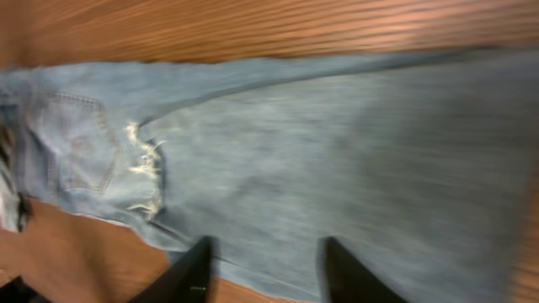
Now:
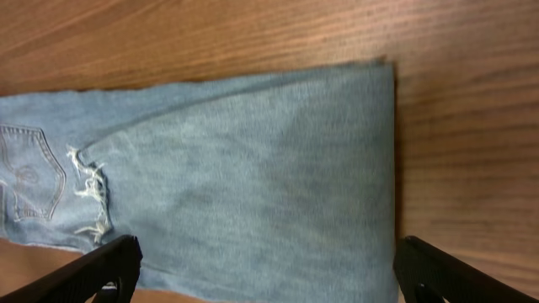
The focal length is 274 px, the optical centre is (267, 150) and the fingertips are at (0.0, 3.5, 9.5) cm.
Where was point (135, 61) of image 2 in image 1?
[208, 33]
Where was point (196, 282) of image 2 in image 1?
[256, 274]
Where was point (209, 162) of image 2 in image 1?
[286, 148]
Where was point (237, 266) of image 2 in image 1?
[307, 264]
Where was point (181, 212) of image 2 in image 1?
[245, 199]
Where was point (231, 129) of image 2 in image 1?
[319, 113]
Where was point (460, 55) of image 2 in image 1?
out of view
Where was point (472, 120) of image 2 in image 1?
out of view
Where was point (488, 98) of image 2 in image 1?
out of view
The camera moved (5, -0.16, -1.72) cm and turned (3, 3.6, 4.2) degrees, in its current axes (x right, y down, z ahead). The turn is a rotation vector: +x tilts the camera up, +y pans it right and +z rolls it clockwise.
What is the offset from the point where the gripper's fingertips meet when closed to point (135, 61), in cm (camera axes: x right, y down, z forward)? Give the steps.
Same point in image 1: (208, 33)
Lens distortion: small
Corrected for the turn = (208, 33) rotated by (-3, -3.6, -4.2) degrees = (183, 53)
Disparity in x = 183 - 135 = 48 px
Pixels from centre = 183 - 267 = -84 px
Depth = (focal length * move right - pixels from centre * move ahead) / disparity = (274 * 5 - (-84) * (-1.72)) / 48 = (1370 - 144.48) / 48 = 1225.52 / 48 = 25.5 cm
Right of the camera = (x - centre x) * depth / focal length = (135 - 267) * 25.5 / 274 = -12.3 cm
Down from the camera = (y - centre y) * depth / focal length = (61 - 150) * 25.5 / 274 = -8.3 cm
From the fingertips = (right, down, depth) - fingertips = (-12.3, -8.3, 25.5) - (0.0, 3.5, 9.5) = (-12.3, -11.8, 16.0) cm
Between the fingers? no
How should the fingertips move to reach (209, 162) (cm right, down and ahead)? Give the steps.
Same point in image 1: (286, 148)
Lens distortion: small
Corrected for the turn = (286, 148) rotated by (-3, -3.6, -4.2) degrees = (269, 162)
Disparity in x = 269 - 209 = 60 px
Pixels from centre = 269 - 267 = 2 px
Depth = (focal length * move right - pixels from centre * move ahead) / disparity = (274 * 5 - 2 * (-1.72)) / 60 = (1370 - (-3.44)) / 60 = 1373.44 / 60 = 22.9 cm
Right of the camera = (x - centre x) * depth / focal length = (209 - 267) * 22.9 / 274 = -4.8 cm
Down from the camera = (y - centre y) * depth / focal length = (162 - 150) * 22.9 / 274 = 1.0 cm
From the fingertips = (right, down, depth) - fingertips = (-4.8, 1.0, 22.9) - (0.0, 3.5, 9.5) = (-4.8, -2.5, 13.4) cm
Between the fingers? no
